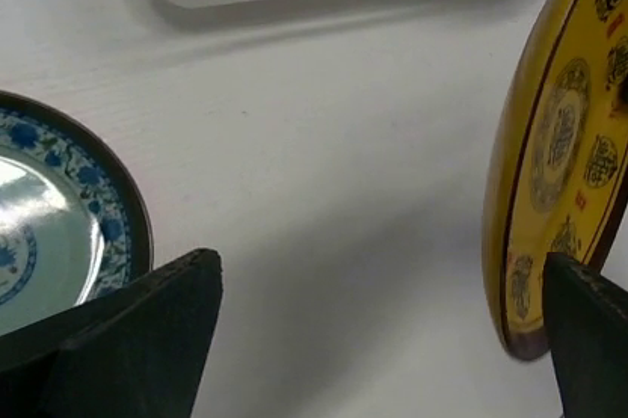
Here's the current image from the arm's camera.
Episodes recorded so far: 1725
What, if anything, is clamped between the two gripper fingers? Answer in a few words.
Nothing, the fingers are apart
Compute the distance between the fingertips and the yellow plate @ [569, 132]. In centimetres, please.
10.7 centimeters
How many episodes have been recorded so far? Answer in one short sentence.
So far, 1725 episodes have been recorded.
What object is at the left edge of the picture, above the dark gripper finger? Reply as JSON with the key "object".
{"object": "plate with a blue floral border"}
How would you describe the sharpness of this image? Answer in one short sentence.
The image is somewhat soft and slightly grainy.
